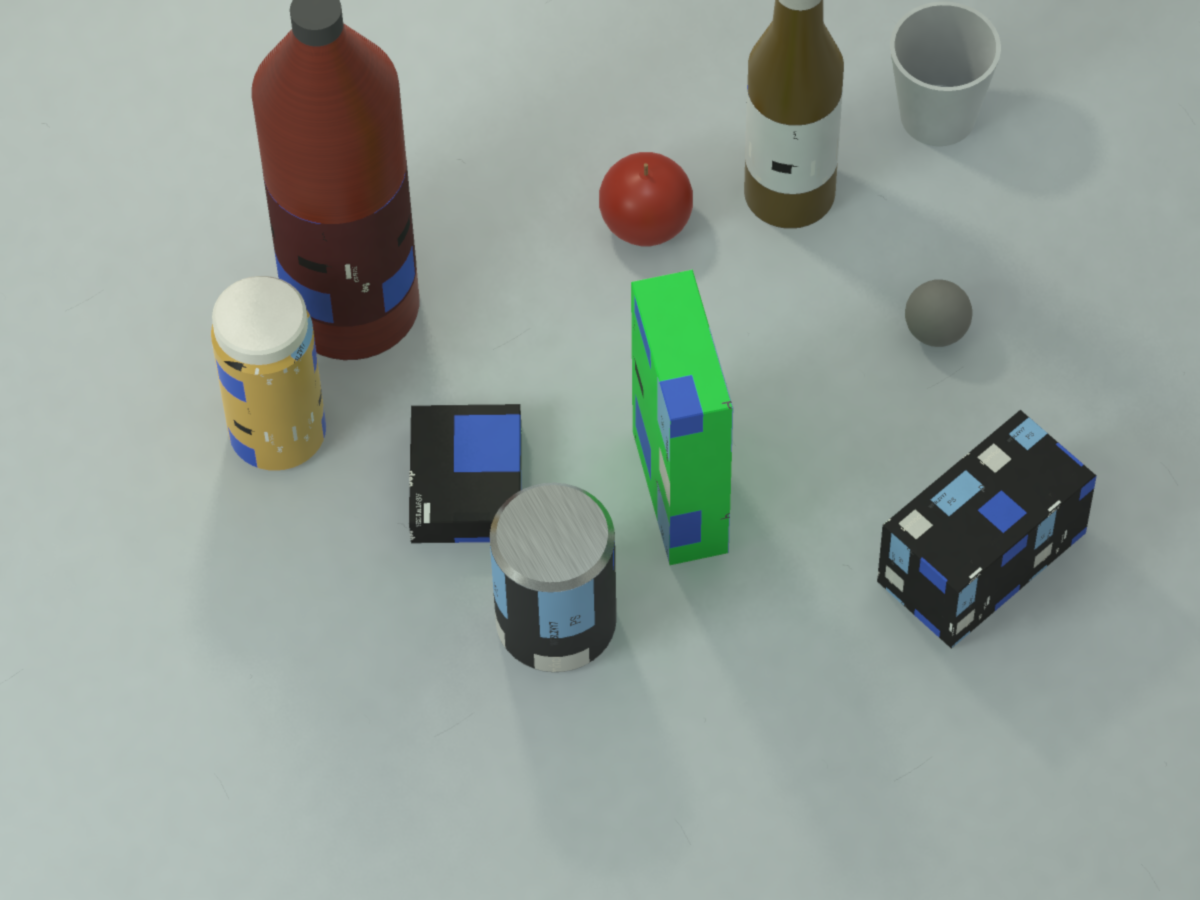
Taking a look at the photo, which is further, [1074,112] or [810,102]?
[1074,112]

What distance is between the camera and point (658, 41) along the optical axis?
266.9 centimetres

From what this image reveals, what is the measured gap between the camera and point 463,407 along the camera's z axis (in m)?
2.492

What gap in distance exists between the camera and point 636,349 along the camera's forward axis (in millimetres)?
2404

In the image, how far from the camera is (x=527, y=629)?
93.76 inches

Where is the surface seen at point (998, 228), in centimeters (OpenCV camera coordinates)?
(25.9, -14.4, 258.8)

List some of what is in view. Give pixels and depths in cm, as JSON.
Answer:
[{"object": "bottle", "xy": [338, 181], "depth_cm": 237.2}, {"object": "box", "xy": [681, 416], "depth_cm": 231.5}]

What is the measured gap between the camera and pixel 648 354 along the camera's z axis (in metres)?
2.351

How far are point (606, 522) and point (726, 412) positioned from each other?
0.100 metres

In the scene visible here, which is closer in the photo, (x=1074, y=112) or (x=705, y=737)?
(x=705, y=737)

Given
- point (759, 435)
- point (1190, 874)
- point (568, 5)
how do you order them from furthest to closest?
1. point (568, 5)
2. point (759, 435)
3. point (1190, 874)

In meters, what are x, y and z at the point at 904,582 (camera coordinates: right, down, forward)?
(0.185, 0.081, 2.422)

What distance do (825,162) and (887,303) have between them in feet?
0.328

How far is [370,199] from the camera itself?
240.0 centimetres

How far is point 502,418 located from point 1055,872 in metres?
0.446

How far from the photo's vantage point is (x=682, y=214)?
8.375 ft

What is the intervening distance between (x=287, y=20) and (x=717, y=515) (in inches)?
19.87

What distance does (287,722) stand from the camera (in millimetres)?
2411
